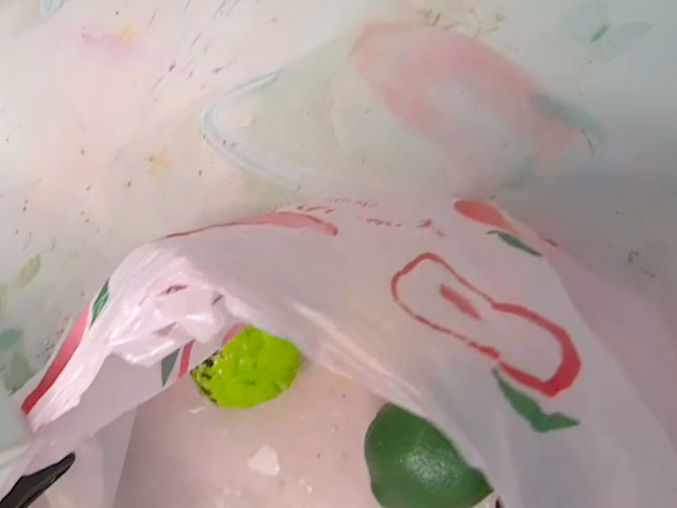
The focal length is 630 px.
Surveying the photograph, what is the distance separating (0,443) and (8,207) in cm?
36.7

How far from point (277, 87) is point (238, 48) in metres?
0.05

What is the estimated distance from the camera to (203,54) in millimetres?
520

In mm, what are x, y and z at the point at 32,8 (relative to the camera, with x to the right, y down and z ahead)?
(-301, -227, 575)

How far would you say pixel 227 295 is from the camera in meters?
0.15

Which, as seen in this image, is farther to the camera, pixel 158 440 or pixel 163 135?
pixel 163 135

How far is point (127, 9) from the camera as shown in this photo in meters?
0.55

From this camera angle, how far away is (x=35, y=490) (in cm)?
28.4

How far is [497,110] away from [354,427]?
0.22 meters

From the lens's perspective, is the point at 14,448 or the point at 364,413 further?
the point at 364,413

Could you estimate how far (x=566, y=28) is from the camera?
0.47 meters

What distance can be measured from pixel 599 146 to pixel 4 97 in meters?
0.48

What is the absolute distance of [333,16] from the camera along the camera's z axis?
51.0 centimetres

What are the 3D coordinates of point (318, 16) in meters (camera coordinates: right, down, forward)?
(-0.019, -0.176, 0.512)

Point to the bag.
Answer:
(399, 295)

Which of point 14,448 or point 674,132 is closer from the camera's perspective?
point 14,448

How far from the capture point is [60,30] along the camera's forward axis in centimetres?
55.7

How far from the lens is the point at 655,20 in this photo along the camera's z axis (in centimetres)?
46.6
